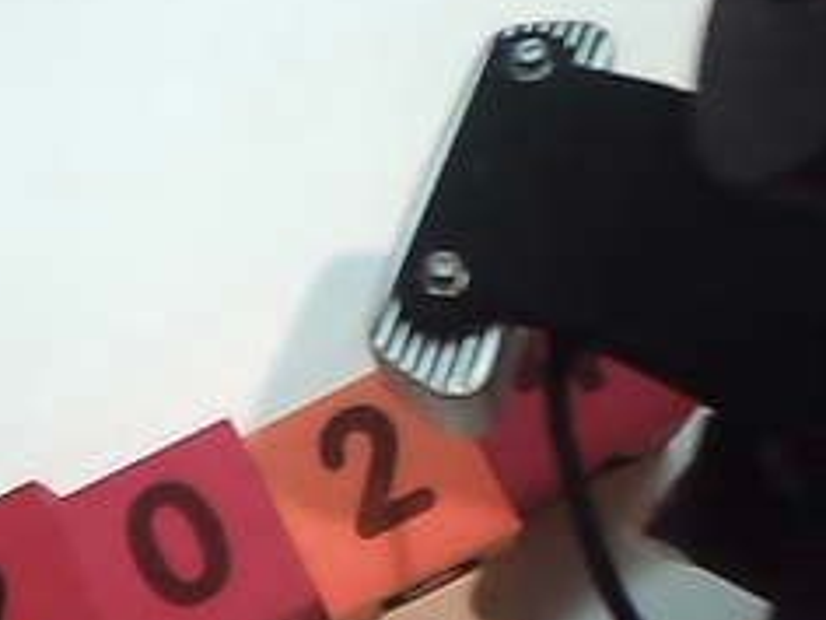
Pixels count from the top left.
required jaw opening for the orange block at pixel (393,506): 5.0 cm
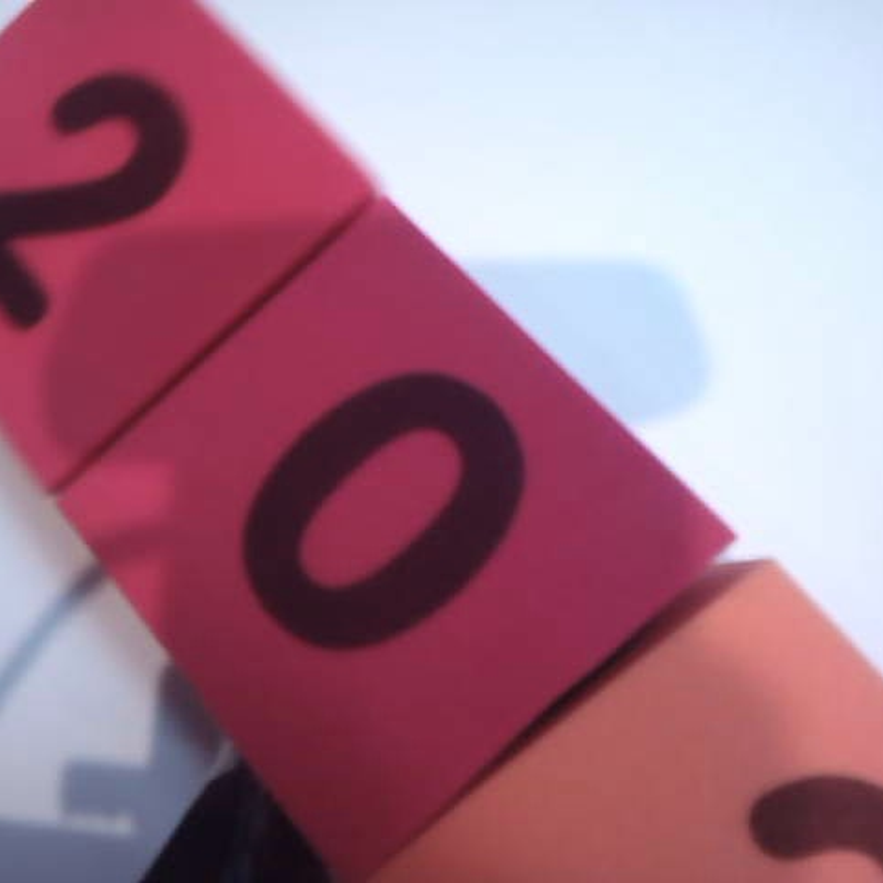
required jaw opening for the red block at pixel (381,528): 4.8 cm
